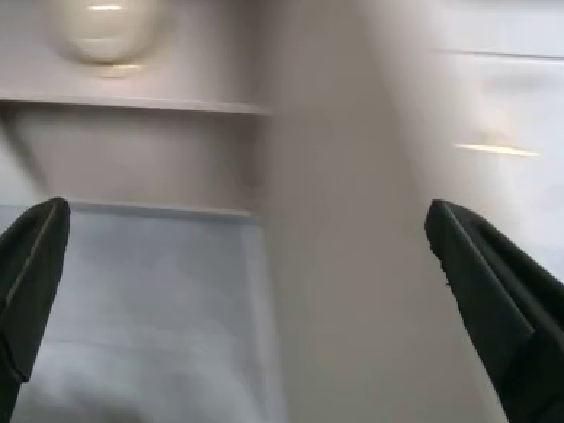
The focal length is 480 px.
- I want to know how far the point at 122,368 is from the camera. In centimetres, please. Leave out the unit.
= 81.8
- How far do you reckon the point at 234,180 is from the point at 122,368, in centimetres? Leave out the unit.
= 39.3
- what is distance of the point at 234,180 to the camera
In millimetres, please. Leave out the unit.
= 852
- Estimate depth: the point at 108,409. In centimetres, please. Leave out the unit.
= 78.9
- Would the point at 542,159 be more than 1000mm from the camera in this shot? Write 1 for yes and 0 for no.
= 0
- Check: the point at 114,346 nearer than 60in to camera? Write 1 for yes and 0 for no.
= 1
